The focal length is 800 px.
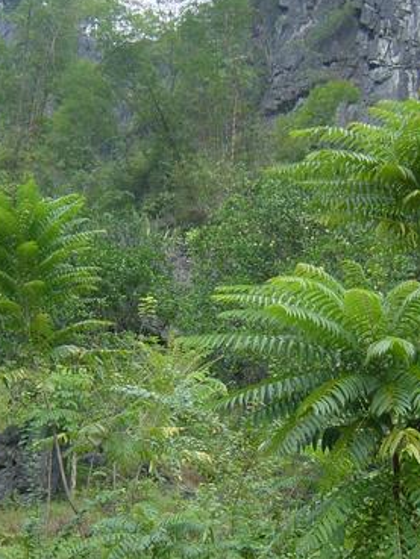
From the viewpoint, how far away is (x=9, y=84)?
32.8 meters

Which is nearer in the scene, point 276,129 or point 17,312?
point 17,312

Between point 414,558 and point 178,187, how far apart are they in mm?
23214

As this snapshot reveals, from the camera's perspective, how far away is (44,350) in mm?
10122

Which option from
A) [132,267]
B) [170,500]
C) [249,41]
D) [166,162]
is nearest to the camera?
[170,500]

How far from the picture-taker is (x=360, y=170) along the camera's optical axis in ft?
16.4

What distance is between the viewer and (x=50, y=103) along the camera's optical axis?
33.7 meters

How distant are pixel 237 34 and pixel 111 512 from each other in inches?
1005

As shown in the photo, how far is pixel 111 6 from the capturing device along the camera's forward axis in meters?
32.9

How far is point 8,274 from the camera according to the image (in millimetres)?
10034

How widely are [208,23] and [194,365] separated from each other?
863 inches

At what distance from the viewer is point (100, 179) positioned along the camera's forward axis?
28211mm

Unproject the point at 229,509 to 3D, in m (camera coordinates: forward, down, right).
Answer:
(7.66, 2.25, 0.19)

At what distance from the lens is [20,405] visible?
12.1 meters

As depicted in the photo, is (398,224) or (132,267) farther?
(132,267)

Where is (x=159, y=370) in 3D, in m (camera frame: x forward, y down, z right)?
(9.61, 1.10, -0.60)

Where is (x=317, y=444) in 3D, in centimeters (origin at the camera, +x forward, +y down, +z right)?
(448, 94, 61)

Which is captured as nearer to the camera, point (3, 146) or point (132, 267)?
point (132, 267)

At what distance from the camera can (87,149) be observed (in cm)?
2955

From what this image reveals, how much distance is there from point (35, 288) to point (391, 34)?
25079 mm

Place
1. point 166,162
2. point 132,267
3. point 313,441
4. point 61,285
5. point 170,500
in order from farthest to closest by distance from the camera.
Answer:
1. point 166,162
2. point 132,267
3. point 61,285
4. point 170,500
5. point 313,441

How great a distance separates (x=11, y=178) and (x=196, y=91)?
741 centimetres

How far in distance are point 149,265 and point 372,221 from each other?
13.0m
